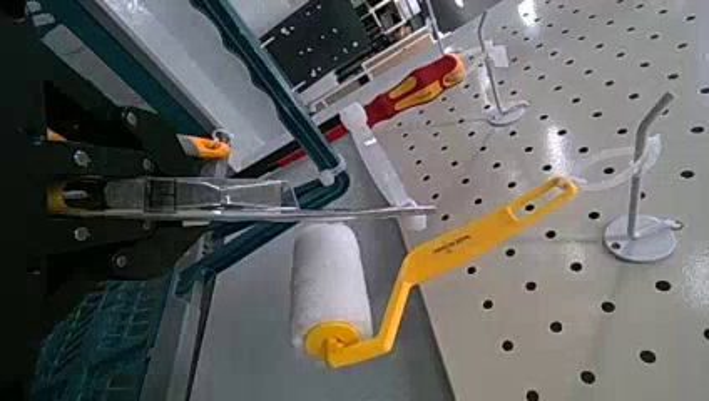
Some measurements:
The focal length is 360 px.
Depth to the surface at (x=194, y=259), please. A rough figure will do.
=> Approx. 0.23m.
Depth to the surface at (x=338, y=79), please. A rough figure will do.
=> Approx. 4.98m.
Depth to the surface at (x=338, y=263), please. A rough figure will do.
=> Approx. 0.20m.
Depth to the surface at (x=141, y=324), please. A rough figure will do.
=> Approx. 0.22m.
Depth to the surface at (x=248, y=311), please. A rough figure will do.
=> Approx. 0.40m.
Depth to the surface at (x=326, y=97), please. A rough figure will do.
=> Approx. 4.98m.
